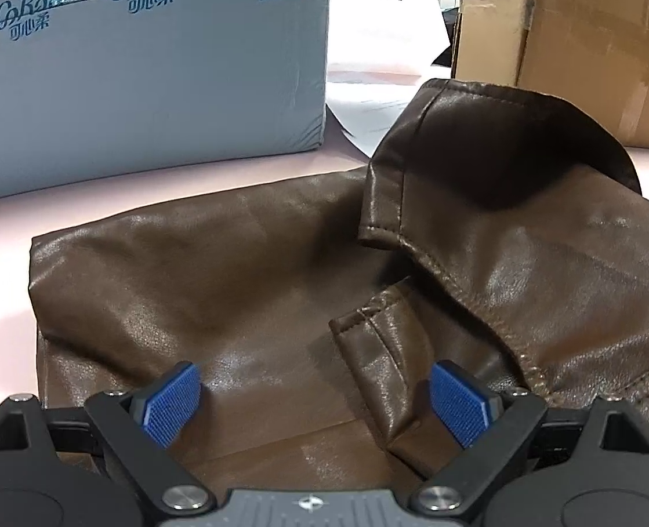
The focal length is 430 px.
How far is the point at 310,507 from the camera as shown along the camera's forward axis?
2.28 inches

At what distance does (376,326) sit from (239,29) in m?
0.226

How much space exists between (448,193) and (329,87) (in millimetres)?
369

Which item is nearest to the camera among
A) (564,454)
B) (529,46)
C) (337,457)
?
(564,454)

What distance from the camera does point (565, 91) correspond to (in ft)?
1.257

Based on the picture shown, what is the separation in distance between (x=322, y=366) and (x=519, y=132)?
0.129 meters

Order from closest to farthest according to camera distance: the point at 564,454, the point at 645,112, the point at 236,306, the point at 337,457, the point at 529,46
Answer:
the point at 564,454
the point at 337,457
the point at 236,306
the point at 529,46
the point at 645,112

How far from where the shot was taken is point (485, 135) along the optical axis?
0.559 ft

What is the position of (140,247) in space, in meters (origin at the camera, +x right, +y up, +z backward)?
(-0.071, 0.006, -0.157)

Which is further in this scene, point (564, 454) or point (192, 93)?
point (192, 93)

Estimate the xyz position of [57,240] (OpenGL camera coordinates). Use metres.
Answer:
(-0.104, 0.009, -0.147)

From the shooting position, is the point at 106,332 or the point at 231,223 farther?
the point at 231,223

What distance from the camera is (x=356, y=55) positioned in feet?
1.660

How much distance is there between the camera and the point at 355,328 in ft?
0.559

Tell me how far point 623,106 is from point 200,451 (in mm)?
558

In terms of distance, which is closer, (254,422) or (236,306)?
(254,422)

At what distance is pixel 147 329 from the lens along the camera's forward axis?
15.2 cm

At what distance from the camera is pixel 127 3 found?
23.0 centimetres

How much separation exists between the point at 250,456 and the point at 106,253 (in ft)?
0.305

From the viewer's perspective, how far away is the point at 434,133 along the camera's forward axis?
175mm

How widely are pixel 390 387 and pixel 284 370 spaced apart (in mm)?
41

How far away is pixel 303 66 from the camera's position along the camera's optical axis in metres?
0.298

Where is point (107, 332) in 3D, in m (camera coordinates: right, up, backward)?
(-0.080, -0.025, -0.145)
